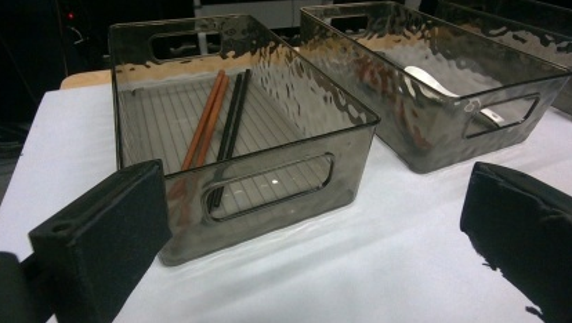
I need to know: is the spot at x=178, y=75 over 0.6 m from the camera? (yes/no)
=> No.
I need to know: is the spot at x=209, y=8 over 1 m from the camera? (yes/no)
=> Yes.
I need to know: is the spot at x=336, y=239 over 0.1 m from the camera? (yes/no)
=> Yes.
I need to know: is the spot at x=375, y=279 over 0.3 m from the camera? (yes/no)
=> No.
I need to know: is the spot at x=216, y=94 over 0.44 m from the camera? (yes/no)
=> No.
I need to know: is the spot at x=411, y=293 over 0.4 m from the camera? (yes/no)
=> No.
